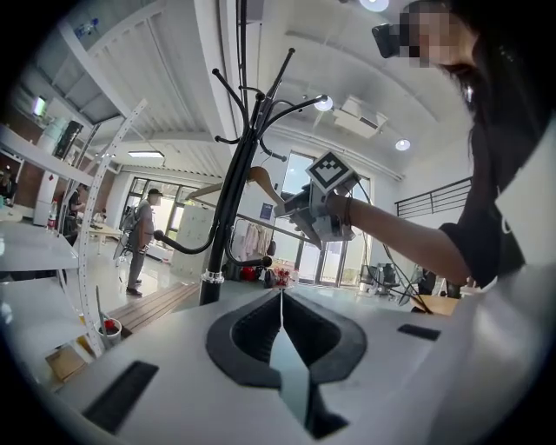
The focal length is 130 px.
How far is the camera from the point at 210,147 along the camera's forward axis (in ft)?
7.626

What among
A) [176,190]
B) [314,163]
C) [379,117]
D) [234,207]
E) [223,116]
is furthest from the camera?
[176,190]

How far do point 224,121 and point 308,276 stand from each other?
431.2cm

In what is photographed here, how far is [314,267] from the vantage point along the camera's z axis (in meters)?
4.011

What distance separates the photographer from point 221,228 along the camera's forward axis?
28.6cm

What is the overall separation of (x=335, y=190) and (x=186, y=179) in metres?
4.927

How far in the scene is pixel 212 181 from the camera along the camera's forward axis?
374.2 cm

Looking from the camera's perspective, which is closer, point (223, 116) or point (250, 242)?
point (223, 116)

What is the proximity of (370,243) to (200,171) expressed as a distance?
6275 millimetres

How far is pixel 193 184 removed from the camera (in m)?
3.784

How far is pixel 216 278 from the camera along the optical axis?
0.282 meters

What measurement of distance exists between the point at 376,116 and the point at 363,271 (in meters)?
5.129

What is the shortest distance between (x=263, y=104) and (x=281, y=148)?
4.398 m

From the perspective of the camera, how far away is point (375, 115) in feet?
9.141

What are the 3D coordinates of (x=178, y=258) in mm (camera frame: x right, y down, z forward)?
(-2636, 925, 2869)

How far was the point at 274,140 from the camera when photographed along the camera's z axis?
415.3 cm

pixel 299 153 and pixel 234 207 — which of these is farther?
pixel 299 153

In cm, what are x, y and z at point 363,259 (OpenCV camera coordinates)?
(308.9, 133.7, 426.3)

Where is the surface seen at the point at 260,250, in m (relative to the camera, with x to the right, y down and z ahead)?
(-0.495, 0.704, 3.279)

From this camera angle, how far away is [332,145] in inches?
160.61

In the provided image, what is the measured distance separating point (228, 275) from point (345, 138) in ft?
19.398

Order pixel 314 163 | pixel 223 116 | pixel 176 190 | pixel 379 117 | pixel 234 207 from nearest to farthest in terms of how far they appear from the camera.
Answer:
pixel 314 163 < pixel 234 207 < pixel 223 116 < pixel 379 117 < pixel 176 190
